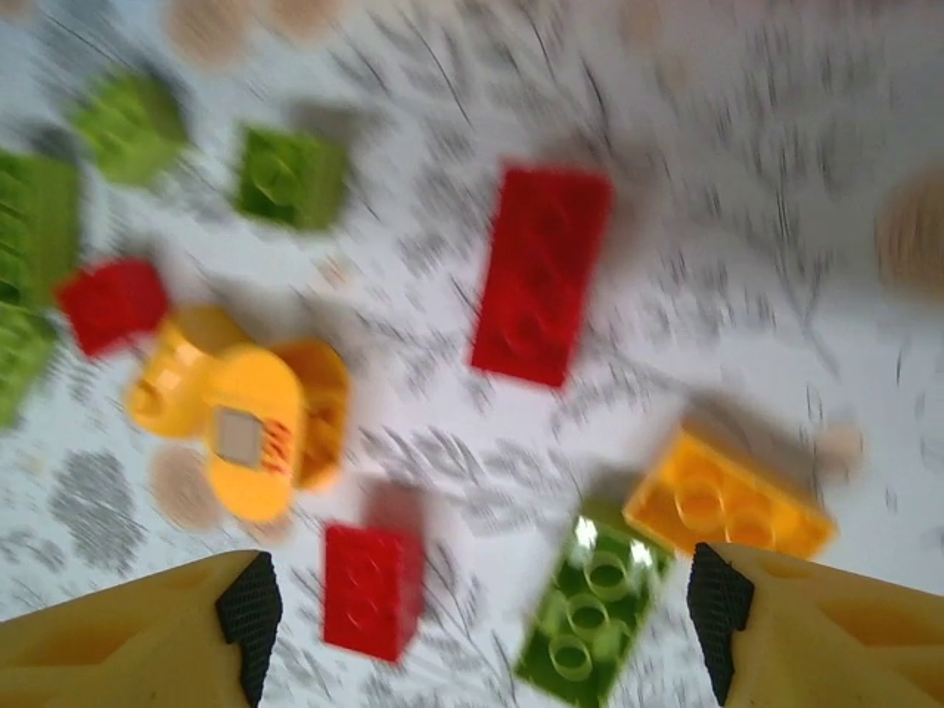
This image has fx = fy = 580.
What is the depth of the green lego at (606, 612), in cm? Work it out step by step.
Actual size ≈ 3.0 cm
Opposite edges: (549, 586), (641, 628)
Size in the image = sqrt((641 - 549)^2 + (628 - 586)^2) = 101 px
Distance from the camera = focal length * actual size / size in the image = 580 * 3.0 / 101 = 17.2 cm
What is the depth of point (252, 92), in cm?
21.6
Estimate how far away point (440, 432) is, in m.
0.211
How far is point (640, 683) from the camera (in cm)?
20.1
